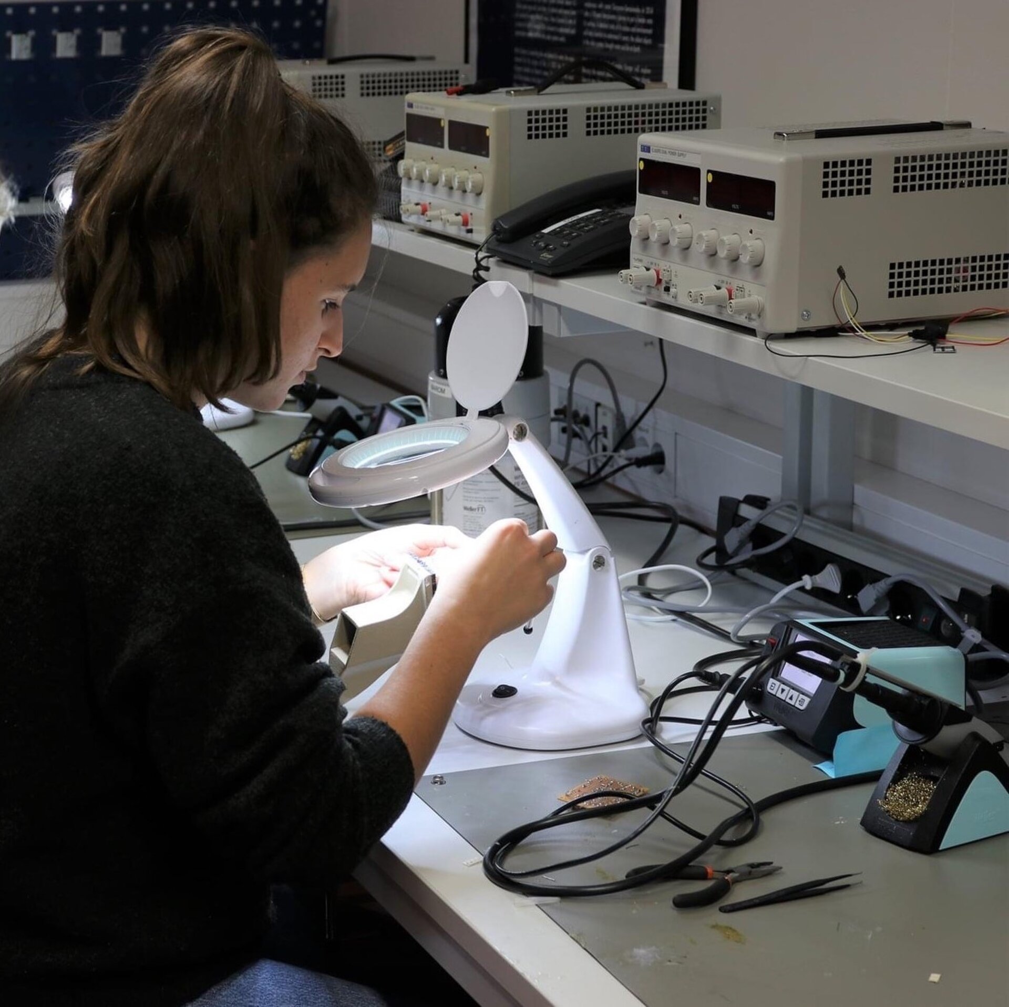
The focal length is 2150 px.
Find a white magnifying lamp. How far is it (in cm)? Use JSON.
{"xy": [587, 584], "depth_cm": 199.7}
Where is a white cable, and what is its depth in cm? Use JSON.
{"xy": [665, 569], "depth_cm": 242.5}
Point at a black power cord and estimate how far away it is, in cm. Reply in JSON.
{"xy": [659, 801], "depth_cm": 183.0}
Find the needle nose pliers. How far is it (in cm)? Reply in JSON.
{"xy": [713, 876], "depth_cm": 172.8}
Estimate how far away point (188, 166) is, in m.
1.61
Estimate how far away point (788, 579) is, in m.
2.35
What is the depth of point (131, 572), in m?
1.54
